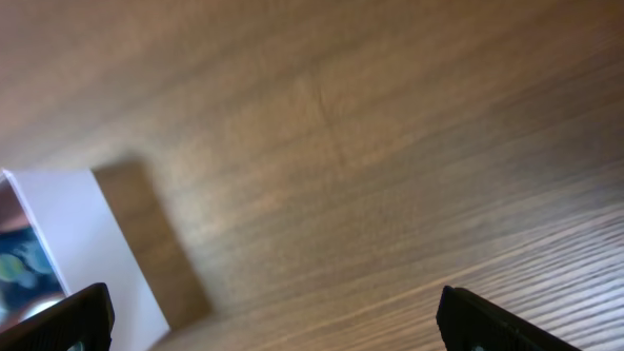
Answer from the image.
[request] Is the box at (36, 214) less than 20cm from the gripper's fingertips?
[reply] no
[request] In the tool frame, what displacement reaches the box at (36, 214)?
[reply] left by 20.2cm; down by 7.1cm; forward by 16.4cm
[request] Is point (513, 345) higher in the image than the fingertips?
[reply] no
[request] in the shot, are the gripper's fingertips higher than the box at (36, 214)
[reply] no
